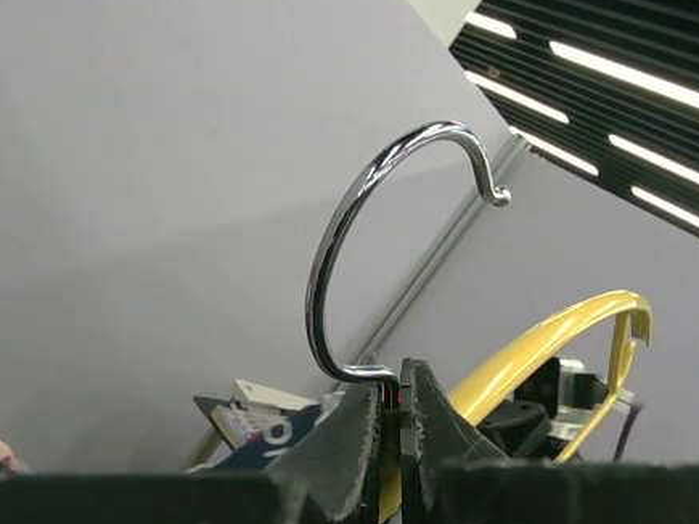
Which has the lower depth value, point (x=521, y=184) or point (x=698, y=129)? point (x=521, y=184)
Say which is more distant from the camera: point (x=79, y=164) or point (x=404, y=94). point (x=404, y=94)
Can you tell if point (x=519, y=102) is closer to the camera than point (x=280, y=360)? nope
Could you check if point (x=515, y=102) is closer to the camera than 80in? nope
